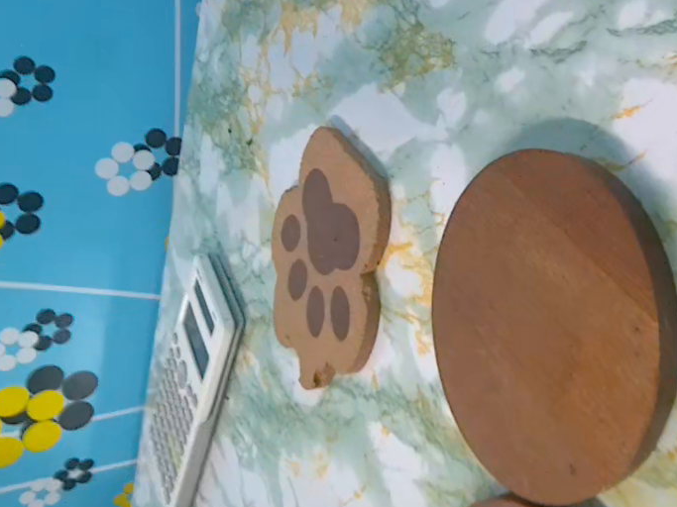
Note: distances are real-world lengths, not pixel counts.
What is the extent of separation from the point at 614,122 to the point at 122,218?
0.574 metres

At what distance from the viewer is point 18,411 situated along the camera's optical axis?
0.729 m

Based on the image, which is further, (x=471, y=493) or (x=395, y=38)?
(x=395, y=38)

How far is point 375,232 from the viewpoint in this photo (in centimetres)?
31.7

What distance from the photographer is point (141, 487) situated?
0.680 metres

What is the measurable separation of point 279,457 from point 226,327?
89mm

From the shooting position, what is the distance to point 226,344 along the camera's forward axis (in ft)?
1.562

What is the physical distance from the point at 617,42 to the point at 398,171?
0.438 ft

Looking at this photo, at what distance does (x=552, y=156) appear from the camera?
0.678 feet

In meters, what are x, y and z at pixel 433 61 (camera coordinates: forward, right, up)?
(0.286, 0.043, 0.079)

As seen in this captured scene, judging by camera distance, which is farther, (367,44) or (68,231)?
(68,231)

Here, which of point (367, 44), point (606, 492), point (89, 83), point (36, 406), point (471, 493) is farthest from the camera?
point (36, 406)

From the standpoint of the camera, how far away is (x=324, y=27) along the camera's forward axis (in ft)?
1.246

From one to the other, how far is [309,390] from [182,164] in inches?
11.21

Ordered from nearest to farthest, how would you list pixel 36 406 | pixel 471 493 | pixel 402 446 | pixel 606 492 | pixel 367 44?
pixel 606 492 < pixel 471 493 < pixel 402 446 < pixel 367 44 < pixel 36 406

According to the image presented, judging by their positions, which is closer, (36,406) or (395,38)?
(395,38)

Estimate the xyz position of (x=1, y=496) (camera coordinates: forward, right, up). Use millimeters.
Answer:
(753, -286, -201)

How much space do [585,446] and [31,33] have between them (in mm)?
571

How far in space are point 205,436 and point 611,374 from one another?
0.381 m

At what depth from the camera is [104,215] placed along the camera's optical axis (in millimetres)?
694

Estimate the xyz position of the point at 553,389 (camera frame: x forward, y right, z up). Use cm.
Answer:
(20.9, 7.0, -4.1)

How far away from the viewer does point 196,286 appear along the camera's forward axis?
1.684 feet

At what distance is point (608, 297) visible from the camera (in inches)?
7.36
